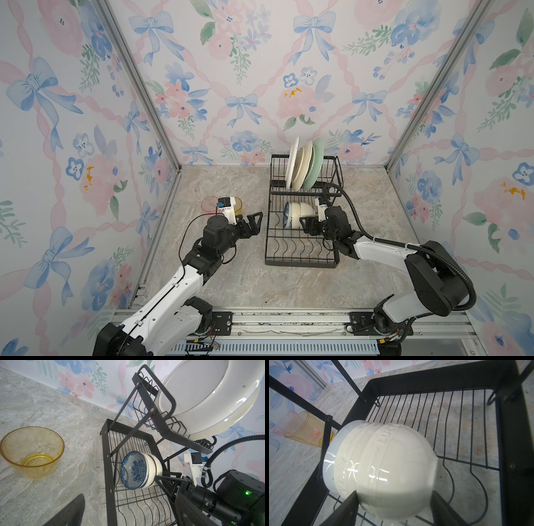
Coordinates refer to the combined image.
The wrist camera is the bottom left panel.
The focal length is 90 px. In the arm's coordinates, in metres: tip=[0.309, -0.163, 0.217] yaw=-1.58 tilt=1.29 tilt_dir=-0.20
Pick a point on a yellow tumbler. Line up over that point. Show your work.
Yellow tumbler: pixel (32, 452)
Going straight down, the gripper lands at: (81, 523)
Offset right in the image ≈ -0.163 m
Offset up in the image ≈ 0.125 m
Image right, in the arm's axes = (cos(yaw), sin(yaw)) = (cos(-1.58), sin(-1.58)) = (-0.009, -1.000)
Image up, in the arm's axes = (-sin(yaw), cos(yaw)) = (1.000, -0.009)
Move = offset right · image right + offset up · image up = -0.163 · (-0.009, -1.000) + 0.125 · (1.000, -0.009) = (0.126, 0.162) m
Goal = tip + move = (0.309, -0.163) + (0.126, 0.162) = (0.435, -0.001) m
Distance to move = √(0.126² + 0.162²) = 0.205 m
Lined up to begin with (within 0.02 m)? 0.205 ≥ 0.02, so no
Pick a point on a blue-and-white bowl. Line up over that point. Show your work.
Blue-and-white bowl: pixel (134, 469)
Going straight down, the gripper lands at: (81, 523)
Offset right in the image ≈ 0.120 m
Offset up in the image ≈ 0.143 m
Image right, in the arm's axes = (cos(yaw), sin(yaw)) = (cos(-1.58), sin(-1.58)) = (-0.009, -1.000)
Image up, in the arm's axes = (-sin(yaw), cos(yaw)) = (1.000, -0.009)
Move = offset right · image right + offset up · image up = 0.120 · (-0.009, -1.000) + 0.143 · (1.000, -0.009) = (0.142, -0.121) m
Goal = tip + move = (0.309, -0.163) + (0.142, -0.121) = (0.451, -0.284) m
Distance to move = √(0.142² + (-0.121)²) = 0.187 m
Lined up to begin with (within 0.02 m)? 0.187 ≥ 0.02, so no
